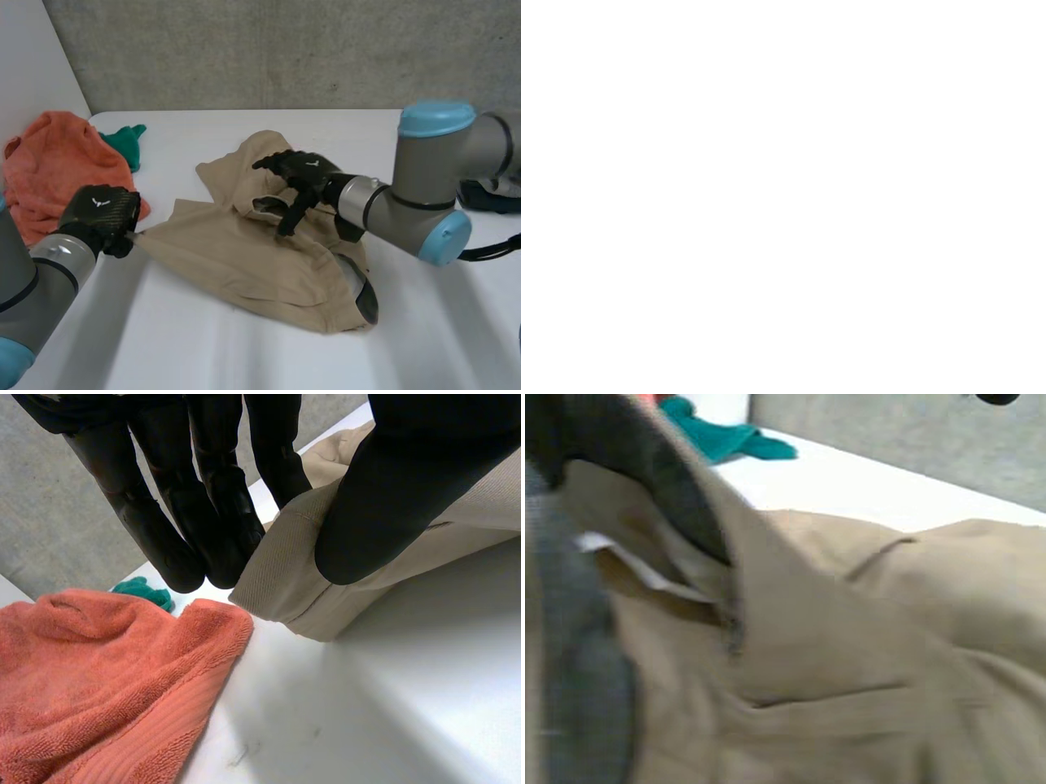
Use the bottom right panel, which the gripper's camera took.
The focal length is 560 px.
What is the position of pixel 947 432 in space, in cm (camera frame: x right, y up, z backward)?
(18.7, 18.2, -66.1)

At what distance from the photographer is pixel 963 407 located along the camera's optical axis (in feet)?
2.10

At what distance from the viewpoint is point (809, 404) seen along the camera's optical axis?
0.81 metres

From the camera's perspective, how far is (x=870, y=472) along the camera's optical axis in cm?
68.0

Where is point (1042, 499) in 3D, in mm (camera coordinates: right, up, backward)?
(266, 94, -601)

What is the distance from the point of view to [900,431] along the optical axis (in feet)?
2.32

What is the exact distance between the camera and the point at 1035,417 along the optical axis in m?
0.59

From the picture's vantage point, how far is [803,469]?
2.124 feet

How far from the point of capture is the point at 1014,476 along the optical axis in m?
0.62

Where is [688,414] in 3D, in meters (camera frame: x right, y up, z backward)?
(-0.105, 0.189, -0.594)

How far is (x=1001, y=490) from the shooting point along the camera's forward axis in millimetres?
629

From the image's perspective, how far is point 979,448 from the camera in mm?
637

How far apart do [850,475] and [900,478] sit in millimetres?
60
